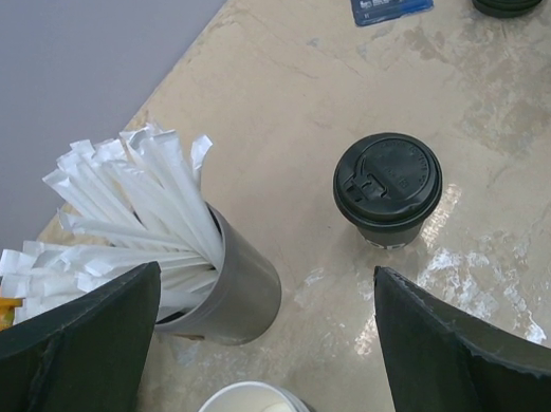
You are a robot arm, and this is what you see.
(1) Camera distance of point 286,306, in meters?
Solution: 0.435
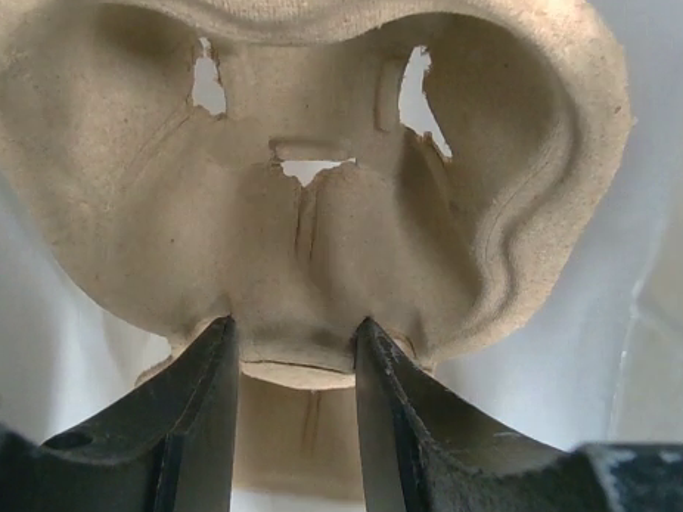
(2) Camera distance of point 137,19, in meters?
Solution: 0.104
